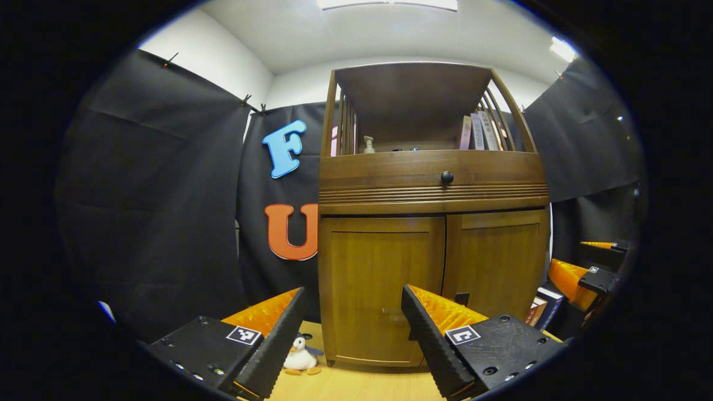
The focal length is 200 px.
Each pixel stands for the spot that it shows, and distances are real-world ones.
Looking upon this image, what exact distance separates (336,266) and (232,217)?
66.3 centimetres

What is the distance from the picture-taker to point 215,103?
680 mm

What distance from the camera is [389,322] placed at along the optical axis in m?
0.34

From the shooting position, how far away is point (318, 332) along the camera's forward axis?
0.70 meters

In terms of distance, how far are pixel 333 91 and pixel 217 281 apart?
966mm

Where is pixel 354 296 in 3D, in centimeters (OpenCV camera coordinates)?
(-0.5, 23.5, 36.9)

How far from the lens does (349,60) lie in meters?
1.46

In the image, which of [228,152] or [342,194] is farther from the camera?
[228,152]

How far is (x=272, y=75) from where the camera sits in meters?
1.54

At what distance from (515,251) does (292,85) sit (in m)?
2.09

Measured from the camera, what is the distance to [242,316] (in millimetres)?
81

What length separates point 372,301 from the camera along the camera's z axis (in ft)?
1.18

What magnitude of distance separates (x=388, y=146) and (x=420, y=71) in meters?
0.41

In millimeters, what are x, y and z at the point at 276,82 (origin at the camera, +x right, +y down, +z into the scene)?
(-842, -1411, 1552)

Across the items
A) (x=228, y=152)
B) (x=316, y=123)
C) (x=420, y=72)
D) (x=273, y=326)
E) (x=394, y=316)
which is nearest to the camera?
(x=273, y=326)

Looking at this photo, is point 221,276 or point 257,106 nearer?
point 221,276

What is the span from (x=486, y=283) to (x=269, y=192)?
95.2 cm

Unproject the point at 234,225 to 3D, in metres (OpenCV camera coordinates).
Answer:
(-0.572, 0.132, 0.771)

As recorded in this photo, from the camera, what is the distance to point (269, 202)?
2.912 ft

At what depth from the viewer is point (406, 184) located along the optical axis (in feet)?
1.21

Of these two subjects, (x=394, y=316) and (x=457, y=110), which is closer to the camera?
(x=394, y=316)

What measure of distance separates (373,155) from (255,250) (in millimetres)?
779

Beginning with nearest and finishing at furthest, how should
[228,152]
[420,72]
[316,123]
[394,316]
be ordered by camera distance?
[394,316], [420,72], [228,152], [316,123]
